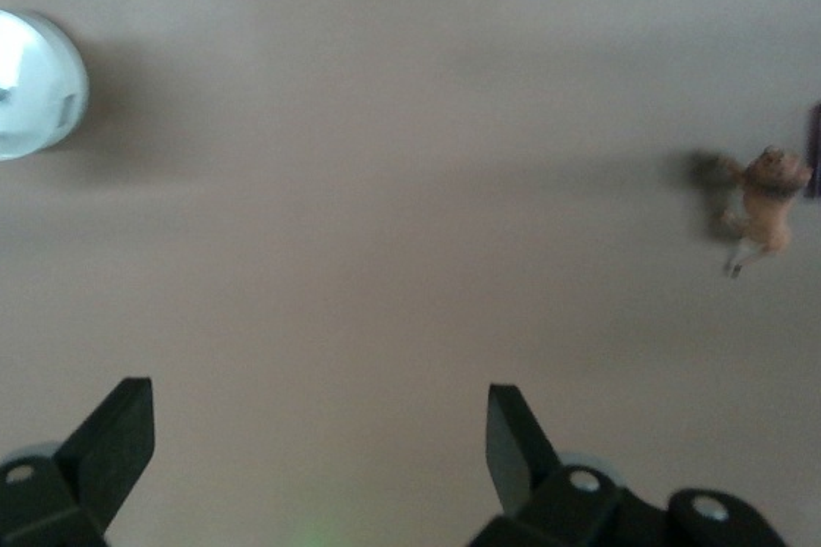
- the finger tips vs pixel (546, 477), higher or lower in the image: higher
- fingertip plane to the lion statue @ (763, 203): 11.0 in
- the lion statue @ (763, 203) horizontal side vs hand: right
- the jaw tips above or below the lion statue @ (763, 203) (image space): below
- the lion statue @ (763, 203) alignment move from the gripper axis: 12.8 in right, then 1.4 in up
